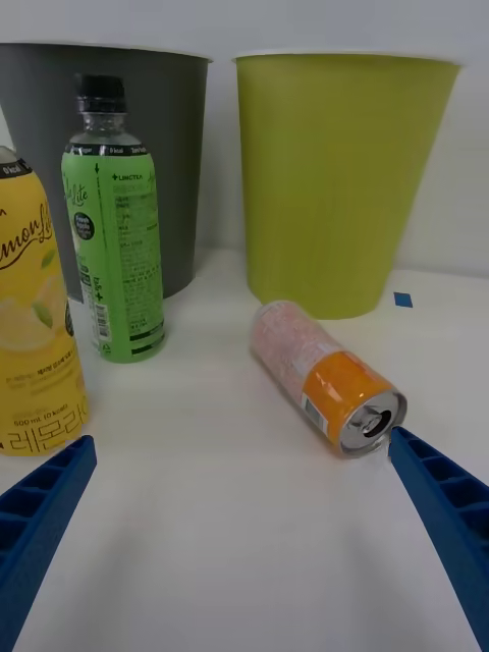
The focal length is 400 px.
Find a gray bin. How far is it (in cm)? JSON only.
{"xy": [165, 103], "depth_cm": 33.5}
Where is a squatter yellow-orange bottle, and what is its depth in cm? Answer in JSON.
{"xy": [43, 394], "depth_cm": 22.7}
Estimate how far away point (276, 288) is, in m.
0.415
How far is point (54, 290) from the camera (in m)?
0.215
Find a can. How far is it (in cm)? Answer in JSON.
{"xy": [350, 403], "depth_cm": 23.3}
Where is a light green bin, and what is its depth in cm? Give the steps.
Location: (331, 173)
Endpoints: (347, 53), (351, 316)
Size in the image = √((351 - 347)² + (316 - 53)²) = 263 px
Physical size ≈ 23.1 cm
Distance = focal length · physical size / size in the image = 400 · 23.1 / 263 = 35.1 cm
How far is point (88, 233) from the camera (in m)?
0.277
